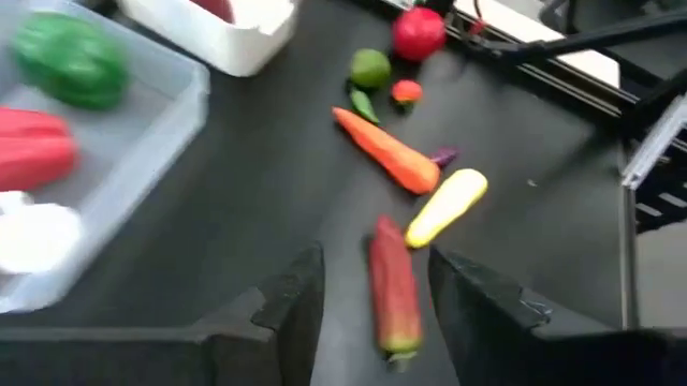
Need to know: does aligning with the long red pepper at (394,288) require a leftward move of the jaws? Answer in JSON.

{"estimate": false}

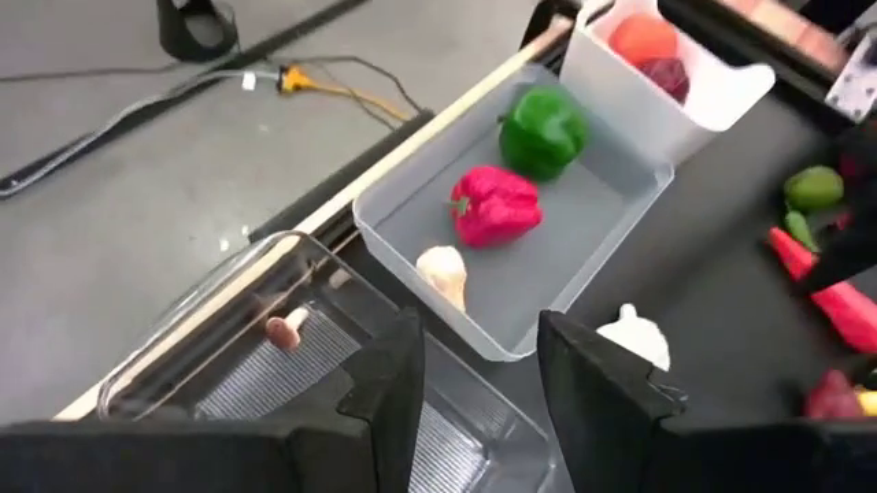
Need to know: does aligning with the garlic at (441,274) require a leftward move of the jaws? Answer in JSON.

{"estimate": true}

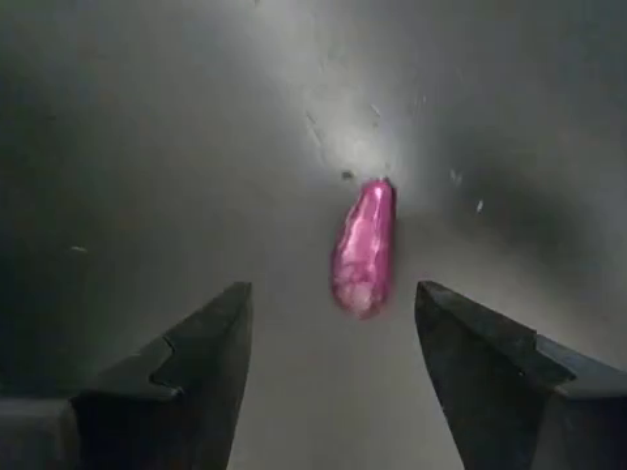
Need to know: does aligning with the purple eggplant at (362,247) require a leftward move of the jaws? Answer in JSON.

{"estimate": false}

